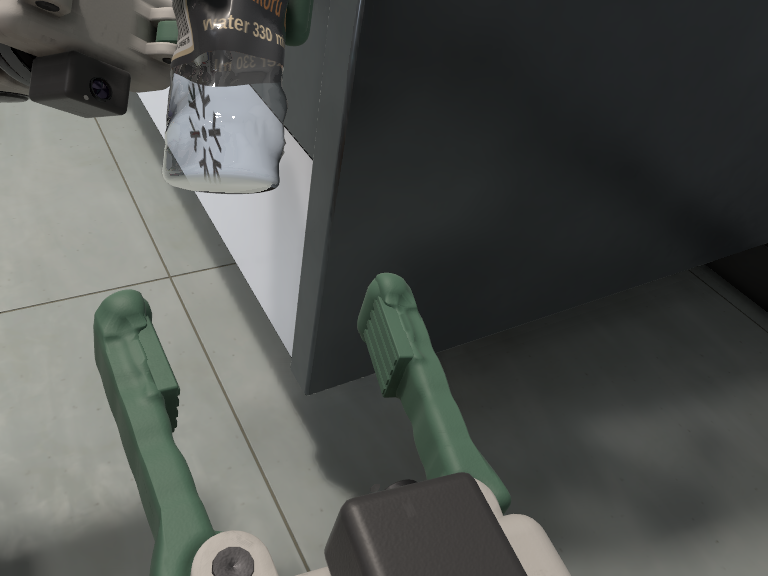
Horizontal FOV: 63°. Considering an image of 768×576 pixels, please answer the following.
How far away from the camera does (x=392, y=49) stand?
40.6 centimetres

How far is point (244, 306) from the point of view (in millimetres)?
854

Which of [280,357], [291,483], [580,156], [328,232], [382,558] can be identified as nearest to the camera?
[382,558]

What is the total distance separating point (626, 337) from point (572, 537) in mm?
362

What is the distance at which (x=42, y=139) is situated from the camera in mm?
1068

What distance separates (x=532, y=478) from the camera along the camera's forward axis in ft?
2.38

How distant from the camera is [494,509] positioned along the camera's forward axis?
0.17 meters

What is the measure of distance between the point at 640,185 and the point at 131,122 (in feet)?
2.96

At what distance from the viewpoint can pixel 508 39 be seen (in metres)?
0.45

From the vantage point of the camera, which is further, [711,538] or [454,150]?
[711,538]

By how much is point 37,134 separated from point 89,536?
2.491 feet

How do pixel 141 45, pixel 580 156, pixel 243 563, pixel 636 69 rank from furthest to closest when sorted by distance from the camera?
pixel 580 156, pixel 636 69, pixel 141 45, pixel 243 563

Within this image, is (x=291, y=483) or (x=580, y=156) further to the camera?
(x=291, y=483)

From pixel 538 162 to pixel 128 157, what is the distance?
77.4cm

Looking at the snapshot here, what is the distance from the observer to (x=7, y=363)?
721 mm

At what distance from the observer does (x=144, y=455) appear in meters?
0.16

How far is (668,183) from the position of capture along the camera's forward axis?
703mm

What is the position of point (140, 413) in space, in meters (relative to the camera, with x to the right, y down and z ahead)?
(-0.065, 0.033, 0.168)

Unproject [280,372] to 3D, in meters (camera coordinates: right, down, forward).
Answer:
(-0.127, 0.104, 0.779)

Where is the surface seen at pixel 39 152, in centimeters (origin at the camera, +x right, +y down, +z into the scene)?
(-56.6, -22.2, 103.9)

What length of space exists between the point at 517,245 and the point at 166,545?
52.8 cm

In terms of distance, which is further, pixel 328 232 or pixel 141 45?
pixel 328 232

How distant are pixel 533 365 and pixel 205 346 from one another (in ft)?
1.42
